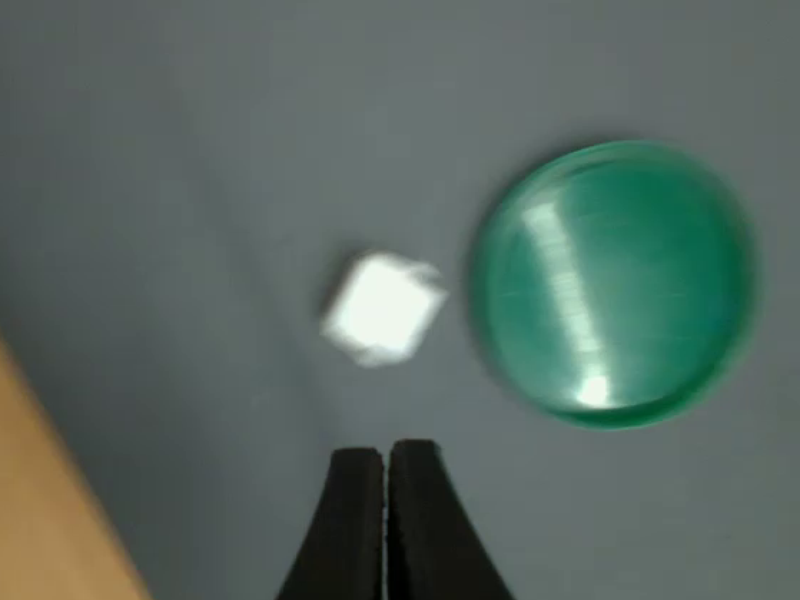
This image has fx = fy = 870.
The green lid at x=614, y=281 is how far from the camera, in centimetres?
It's about 25.6 centimetres away.
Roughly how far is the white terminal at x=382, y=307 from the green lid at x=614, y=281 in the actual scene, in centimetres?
Best guess: 7.1 centimetres.
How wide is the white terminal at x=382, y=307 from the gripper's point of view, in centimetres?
Around 2.9 centimetres across.
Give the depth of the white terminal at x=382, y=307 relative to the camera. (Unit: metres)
Somewhere near 0.240 metres.
